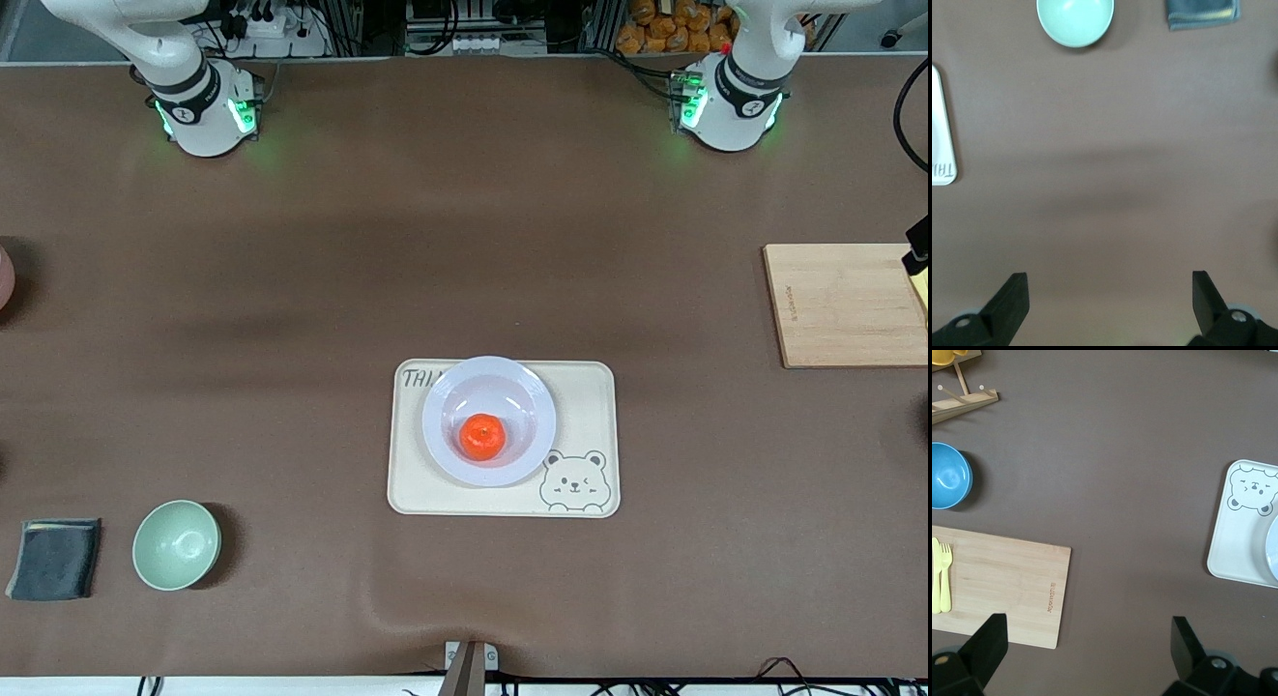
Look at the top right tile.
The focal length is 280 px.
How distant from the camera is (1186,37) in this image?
0.497 meters

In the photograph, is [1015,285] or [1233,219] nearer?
[1015,285]

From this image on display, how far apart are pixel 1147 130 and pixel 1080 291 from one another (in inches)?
15.80

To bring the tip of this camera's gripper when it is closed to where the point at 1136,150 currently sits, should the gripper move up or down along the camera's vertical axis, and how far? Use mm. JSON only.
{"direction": "up", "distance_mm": 106}

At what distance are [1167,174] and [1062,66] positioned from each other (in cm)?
30.1

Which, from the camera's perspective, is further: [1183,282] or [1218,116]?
[1183,282]

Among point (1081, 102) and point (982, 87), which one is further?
point (982, 87)

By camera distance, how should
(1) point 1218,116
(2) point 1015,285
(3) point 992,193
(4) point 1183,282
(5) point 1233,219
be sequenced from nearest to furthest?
1. (2) point 1015,285
2. (1) point 1218,116
3. (5) point 1233,219
4. (4) point 1183,282
5. (3) point 992,193

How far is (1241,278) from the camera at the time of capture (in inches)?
22.31

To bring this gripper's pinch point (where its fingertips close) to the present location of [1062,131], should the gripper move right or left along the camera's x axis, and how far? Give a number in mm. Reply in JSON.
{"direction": "left", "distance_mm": 90}

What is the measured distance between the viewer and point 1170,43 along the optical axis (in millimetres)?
506

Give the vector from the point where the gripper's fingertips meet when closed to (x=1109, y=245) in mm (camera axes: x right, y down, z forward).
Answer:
(7, 99, 453)

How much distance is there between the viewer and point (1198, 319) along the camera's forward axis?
0.132 m

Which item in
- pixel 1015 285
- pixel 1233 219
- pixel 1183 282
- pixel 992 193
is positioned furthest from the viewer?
pixel 992 193

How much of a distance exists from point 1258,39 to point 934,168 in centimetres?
72.4

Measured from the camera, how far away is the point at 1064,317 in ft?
2.233

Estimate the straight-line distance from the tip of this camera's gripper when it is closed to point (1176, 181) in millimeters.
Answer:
419

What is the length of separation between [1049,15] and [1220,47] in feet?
1.050

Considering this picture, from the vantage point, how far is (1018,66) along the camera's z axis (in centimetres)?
57.8

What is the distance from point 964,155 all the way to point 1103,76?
356mm

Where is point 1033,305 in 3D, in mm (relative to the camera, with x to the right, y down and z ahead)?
(-174, 324, 693)

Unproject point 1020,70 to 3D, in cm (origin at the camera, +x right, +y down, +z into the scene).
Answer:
(-17.0, -20.8, 58.0)

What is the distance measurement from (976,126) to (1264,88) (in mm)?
585

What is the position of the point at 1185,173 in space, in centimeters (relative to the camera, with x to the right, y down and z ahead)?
(16.1, 0.1, 54.9)

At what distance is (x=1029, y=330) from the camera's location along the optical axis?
710 millimetres

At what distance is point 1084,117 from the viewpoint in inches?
22.45

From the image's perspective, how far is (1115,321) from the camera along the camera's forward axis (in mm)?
653
